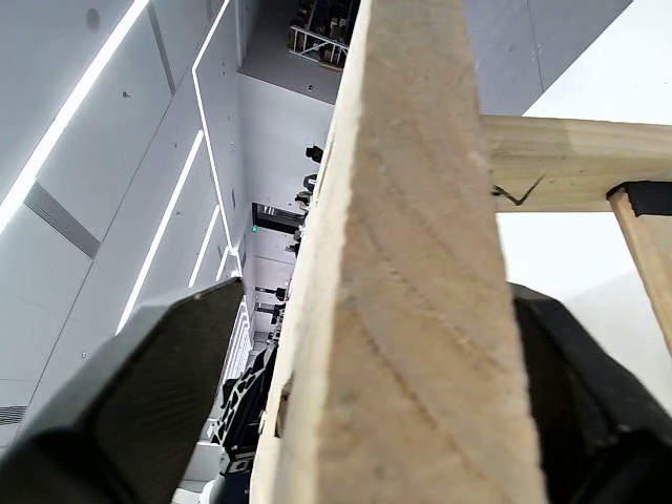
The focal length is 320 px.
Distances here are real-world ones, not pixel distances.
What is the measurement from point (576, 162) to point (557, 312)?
71mm

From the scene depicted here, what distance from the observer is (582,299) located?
0.791ft

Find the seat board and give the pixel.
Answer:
(410, 261)

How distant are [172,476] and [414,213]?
0.07m

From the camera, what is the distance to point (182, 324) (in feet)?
0.22

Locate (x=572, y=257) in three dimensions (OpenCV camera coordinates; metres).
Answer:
(0.180, -0.008, 0.255)

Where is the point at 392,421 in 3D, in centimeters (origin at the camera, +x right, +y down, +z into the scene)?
(0.7, 2.2, 4.7)

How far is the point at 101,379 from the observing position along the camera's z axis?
52 mm

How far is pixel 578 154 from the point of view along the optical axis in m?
0.11

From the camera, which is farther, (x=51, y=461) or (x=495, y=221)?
(x=495, y=221)

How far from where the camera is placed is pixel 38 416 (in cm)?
4.8

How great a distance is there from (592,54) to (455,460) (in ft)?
1.20

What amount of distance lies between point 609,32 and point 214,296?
1.203 ft

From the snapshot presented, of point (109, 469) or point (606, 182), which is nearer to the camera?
point (109, 469)

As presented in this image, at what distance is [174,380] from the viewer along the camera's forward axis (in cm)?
6.5

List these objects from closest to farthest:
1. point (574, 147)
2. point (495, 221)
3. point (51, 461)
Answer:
1. point (51, 461)
2. point (495, 221)
3. point (574, 147)

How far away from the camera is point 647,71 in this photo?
221 mm

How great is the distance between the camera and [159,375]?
0.06 metres
